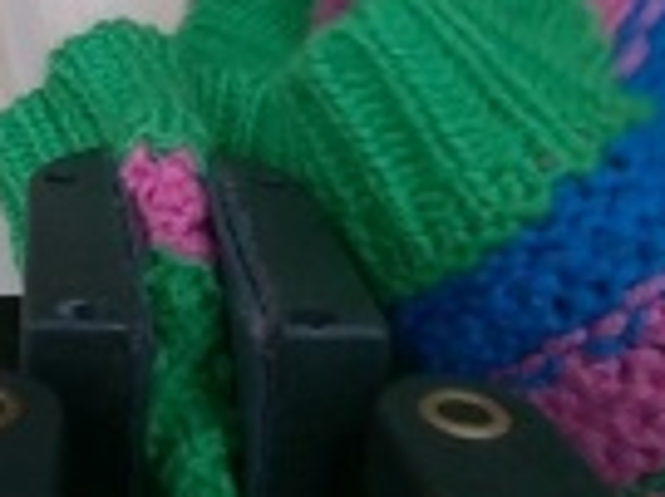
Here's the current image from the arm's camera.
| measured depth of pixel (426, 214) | 3 inches |
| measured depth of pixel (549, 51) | 3 inches |
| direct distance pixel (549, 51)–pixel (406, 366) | 1 inch |
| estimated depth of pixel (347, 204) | 3 inches |
